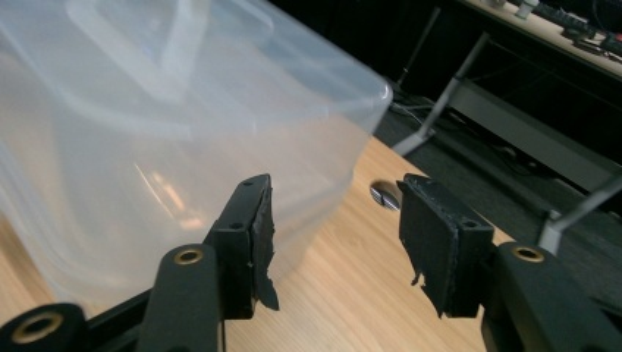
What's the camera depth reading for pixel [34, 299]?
0.7 feet
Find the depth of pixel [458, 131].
6.4 feet
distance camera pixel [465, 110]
5.1 feet
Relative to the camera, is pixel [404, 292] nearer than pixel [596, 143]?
Yes
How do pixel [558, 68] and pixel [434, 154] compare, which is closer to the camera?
Pixel [558, 68]
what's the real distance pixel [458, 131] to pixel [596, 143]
2.1 feet
